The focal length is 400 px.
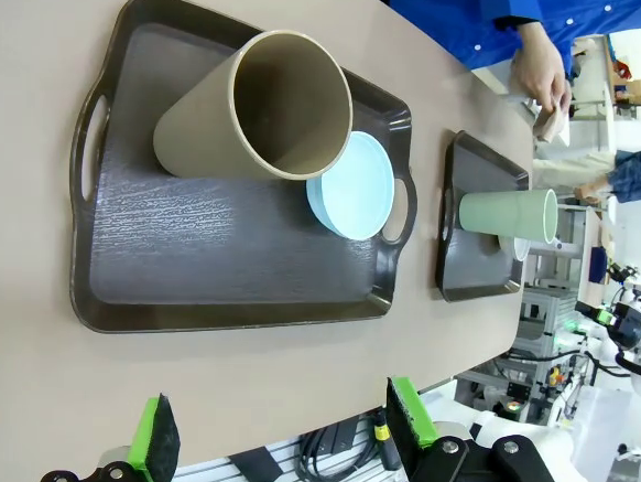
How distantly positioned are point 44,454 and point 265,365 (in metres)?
0.251

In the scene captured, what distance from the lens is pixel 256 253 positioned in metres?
0.396

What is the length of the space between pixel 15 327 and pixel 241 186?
0.241 m

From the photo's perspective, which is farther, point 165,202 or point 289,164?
point 165,202

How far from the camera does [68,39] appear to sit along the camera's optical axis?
25.1cm

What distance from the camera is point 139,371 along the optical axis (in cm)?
32.2

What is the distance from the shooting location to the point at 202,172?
27.2 centimetres

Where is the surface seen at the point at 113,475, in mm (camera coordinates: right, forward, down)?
(-56, 85, 63)

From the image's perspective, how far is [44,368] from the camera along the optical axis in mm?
261

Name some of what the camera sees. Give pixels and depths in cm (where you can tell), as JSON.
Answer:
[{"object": "blue bowl", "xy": [355, 190], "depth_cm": 41.0}, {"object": "tan cup", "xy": [245, 118]}]

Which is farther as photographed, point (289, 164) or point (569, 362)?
point (569, 362)

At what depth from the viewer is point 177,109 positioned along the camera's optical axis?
9.88 inches

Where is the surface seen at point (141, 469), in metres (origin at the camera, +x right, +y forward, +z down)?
(-0.050, 0.092, 0.064)

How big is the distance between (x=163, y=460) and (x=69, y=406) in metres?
0.249

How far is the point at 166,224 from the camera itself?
0.330 meters

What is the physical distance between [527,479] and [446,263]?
23.75 inches

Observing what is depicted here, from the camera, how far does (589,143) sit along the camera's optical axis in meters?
3.065

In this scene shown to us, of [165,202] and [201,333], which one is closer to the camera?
[165,202]
